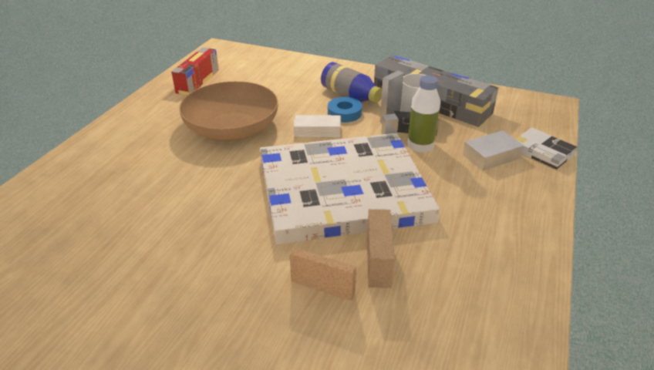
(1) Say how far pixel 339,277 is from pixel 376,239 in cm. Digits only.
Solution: 7.4
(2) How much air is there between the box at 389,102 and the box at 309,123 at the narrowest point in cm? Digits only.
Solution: 7.9
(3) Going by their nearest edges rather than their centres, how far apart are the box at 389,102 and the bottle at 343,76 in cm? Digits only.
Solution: 3.9
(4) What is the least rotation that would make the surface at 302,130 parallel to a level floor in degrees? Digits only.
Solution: 89
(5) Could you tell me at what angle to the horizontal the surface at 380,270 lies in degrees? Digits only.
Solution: 90
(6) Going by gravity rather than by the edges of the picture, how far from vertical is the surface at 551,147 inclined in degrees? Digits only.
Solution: 90
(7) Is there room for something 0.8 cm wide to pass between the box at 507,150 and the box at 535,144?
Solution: No.
